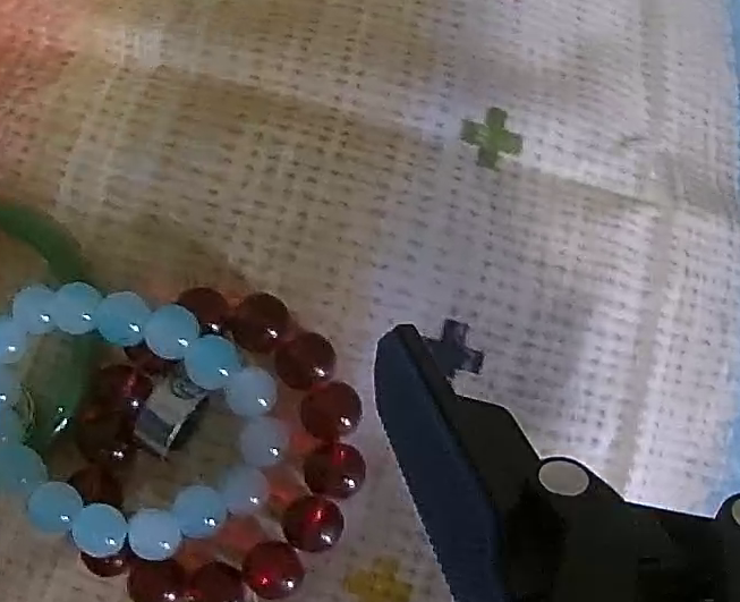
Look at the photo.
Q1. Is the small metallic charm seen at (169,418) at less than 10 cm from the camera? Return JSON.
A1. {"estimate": false}

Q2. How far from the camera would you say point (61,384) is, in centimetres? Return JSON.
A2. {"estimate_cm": 14.7}

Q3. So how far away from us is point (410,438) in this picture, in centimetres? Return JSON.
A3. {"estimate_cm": 10.8}

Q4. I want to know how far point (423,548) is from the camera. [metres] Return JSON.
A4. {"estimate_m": 0.154}

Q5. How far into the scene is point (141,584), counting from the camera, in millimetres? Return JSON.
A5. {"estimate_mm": 139}

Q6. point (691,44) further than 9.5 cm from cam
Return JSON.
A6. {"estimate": true}

